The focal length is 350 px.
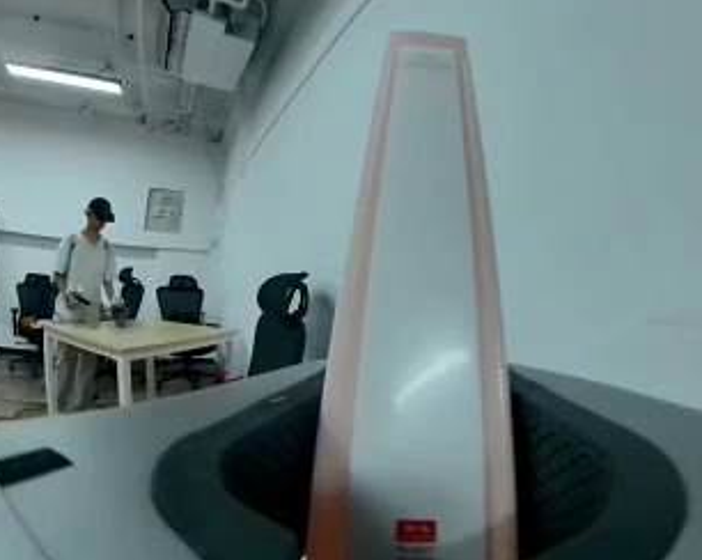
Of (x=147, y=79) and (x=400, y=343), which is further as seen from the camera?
(x=147, y=79)

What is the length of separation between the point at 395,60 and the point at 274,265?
6.262ft

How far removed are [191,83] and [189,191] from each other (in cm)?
180.2

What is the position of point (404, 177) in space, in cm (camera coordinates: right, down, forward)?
(1.7, -3.3, 10.7)

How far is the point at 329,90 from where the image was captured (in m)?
1.337

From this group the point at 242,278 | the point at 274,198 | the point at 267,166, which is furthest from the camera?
the point at 242,278

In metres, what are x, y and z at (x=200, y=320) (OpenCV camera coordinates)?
(-1.803, 0.520, 4.236)

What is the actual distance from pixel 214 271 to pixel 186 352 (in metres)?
1.232

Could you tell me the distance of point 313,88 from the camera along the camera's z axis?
153.0 cm

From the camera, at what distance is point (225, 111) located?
423.0 centimetres

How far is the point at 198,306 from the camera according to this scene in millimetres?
4198

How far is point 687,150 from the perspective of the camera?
0.939ft

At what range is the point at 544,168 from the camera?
486 millimetres

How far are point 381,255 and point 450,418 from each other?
48 mm

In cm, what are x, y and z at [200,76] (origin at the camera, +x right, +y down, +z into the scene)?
(-149.6, -180.8, 284.6)

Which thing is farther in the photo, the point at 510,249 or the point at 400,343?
the point at 510,249

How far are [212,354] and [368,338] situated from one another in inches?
200.73

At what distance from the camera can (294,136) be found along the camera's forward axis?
173.9 centimetres

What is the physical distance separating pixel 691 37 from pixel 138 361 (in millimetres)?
4787

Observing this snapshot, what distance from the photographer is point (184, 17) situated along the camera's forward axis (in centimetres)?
208.3

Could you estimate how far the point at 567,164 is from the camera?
0.448 meters

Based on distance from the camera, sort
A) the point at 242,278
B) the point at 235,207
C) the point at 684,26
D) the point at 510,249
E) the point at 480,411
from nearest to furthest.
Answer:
the point at 480,411 < the point at 684,26 < the point at 510,249 < the point at 242,278 < the point at 235,207

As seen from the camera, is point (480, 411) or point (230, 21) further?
point (230, 21)
